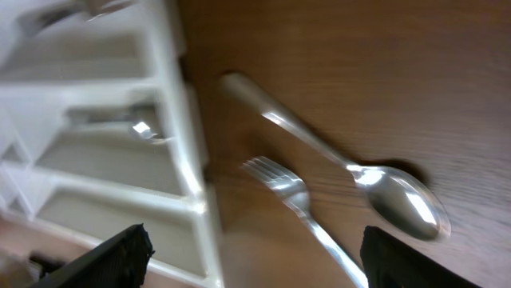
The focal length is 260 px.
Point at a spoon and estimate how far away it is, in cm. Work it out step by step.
Position in the image: (402, 199)
Endpoints: (231, 72), (448, 235)
Apparent span = sqrt((448 - 231)**2 + (235 - 72)**2) = 271 px
Physical span ~ 20.7 cm
Depth = focal length * physical span / apparent span = 260 * 20.7 / 271 = 19.9 cm
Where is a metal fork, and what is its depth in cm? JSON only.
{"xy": [281, 180], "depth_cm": 23.0}
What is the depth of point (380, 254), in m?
0.08
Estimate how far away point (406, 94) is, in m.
0.16
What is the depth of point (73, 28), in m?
0.25
